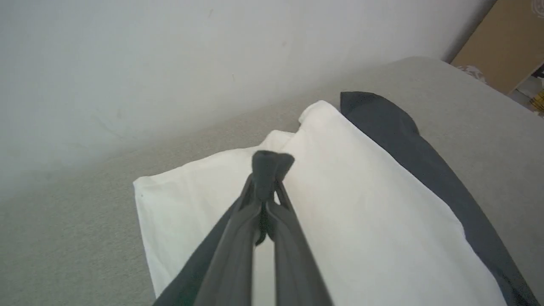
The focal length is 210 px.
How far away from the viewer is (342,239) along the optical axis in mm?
231

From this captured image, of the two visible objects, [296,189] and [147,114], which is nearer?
[296,189]

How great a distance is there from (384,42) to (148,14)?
56.4 cm

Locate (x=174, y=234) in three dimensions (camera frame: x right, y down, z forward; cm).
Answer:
(-10.6, 9.6, 23.4)

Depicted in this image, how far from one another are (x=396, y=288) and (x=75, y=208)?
15.07 inches

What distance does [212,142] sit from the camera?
0.342 m

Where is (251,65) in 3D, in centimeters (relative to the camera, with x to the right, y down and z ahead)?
(-3.8, -17.3, 43.6)

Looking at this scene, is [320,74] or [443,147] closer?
[443,147]

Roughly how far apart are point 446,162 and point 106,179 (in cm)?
50.2

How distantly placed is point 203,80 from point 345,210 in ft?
1.134

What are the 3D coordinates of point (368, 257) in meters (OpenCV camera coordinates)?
(0.104, 0.116, 0.221)

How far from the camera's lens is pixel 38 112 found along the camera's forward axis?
12.75 inches

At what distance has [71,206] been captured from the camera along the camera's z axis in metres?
0.261

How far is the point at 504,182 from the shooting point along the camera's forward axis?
0.982 ft

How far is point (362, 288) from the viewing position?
203 millimetres

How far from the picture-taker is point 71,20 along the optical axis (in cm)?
26.1

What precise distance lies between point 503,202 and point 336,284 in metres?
0.278

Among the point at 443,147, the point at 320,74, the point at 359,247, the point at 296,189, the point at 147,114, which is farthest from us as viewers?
the point at 320,74

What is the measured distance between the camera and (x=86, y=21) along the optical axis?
26.9 cm

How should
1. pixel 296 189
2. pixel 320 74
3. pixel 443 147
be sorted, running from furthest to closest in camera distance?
pixel 320 74, pixel 443 147, pixel 296 189

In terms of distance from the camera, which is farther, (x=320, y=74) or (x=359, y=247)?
(x=320, y=74)

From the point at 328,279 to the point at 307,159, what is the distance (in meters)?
0.146

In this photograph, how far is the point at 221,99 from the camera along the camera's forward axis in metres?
0.468
